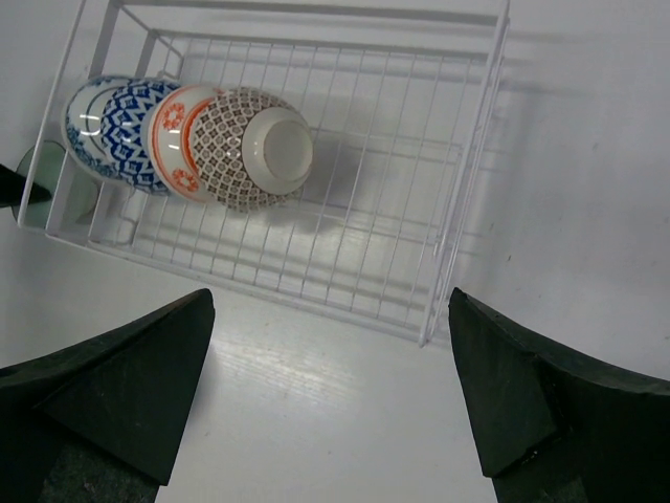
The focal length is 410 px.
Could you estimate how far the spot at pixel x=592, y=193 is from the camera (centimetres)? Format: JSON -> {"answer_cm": 38.3}
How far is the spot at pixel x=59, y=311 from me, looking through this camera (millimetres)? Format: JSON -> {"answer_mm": 544}
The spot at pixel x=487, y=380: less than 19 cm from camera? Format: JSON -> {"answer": true}
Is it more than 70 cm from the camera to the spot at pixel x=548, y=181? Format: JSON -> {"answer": false}
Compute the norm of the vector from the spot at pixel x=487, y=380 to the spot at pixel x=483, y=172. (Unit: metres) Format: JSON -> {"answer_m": 0.339}
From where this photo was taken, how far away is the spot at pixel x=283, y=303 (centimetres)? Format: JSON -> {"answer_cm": 45.5}
